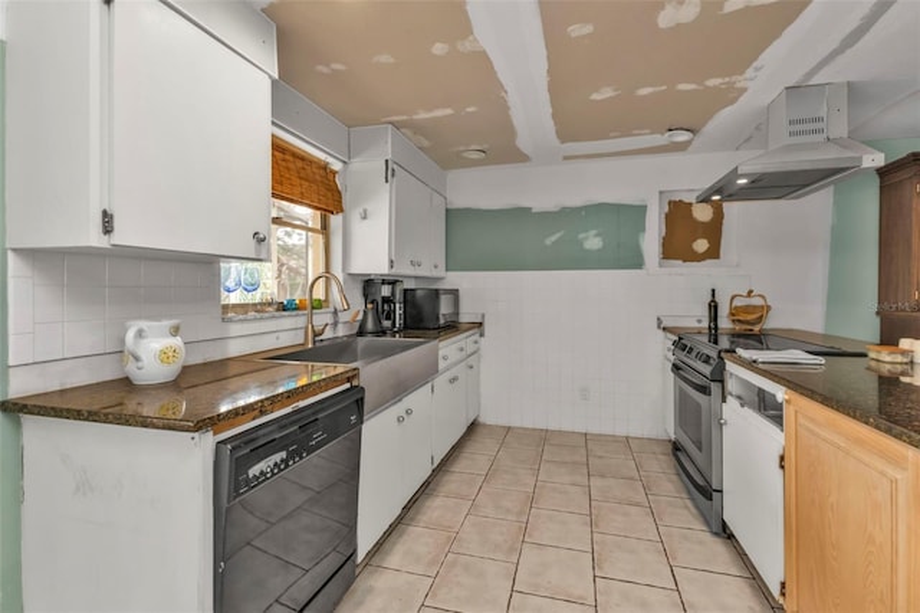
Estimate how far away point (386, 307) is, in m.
3.06
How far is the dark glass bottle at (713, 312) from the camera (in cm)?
308.2
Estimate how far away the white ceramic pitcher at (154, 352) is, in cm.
130.4
